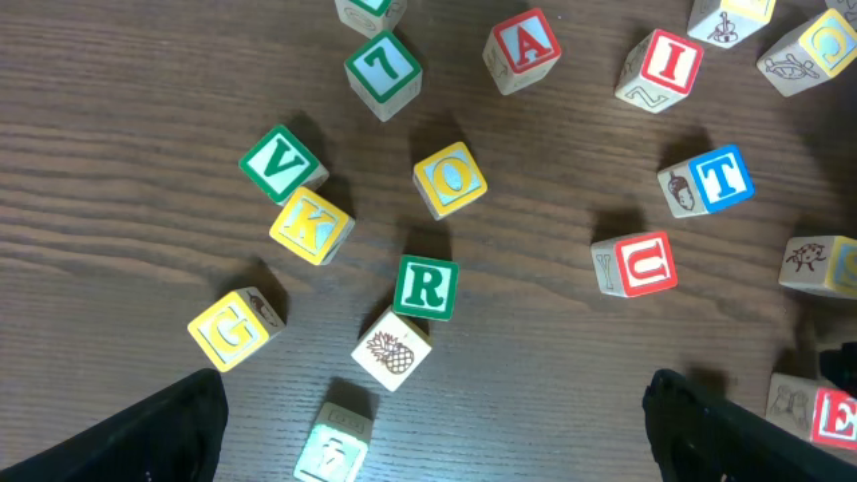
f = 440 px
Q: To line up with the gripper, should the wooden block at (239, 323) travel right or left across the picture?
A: right
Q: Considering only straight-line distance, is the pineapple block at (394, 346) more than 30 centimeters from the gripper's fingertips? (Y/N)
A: N
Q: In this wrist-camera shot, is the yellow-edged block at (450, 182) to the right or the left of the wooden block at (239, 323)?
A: right
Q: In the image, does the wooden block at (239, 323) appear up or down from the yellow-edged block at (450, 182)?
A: down
